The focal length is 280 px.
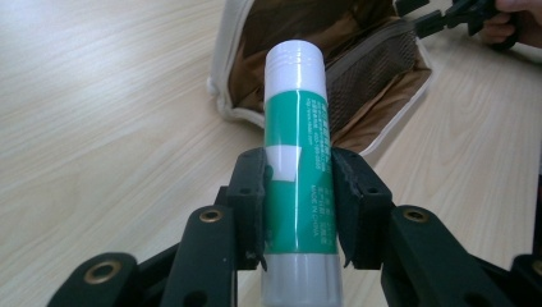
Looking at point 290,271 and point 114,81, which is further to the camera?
point 114,81

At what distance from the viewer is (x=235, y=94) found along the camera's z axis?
18.0 centimetres

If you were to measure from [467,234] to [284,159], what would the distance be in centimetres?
16.7

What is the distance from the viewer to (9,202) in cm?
15.3

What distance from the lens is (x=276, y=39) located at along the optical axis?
0.752 feet

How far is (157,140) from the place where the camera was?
19.3 cm

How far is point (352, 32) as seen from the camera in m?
0.30

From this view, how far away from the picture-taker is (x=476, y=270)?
5.3 cm

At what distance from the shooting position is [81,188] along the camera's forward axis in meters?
0.16

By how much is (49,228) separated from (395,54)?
0.925 feet

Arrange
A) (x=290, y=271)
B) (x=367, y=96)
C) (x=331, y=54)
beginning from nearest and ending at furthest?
(x=290, y=271), (x=367, y=96), (x=331, y=54)

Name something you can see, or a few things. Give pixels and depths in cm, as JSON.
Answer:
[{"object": "glue stick", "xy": [297, 147], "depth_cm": 9.6}]

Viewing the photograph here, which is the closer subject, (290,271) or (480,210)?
(290,271)

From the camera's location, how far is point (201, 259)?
0.187ft

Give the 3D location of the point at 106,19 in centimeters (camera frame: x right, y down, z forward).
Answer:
(-15.9, -12.9, 26.6)

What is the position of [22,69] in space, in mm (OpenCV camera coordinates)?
(-191, -64, 211)

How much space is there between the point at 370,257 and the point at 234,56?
0.12m
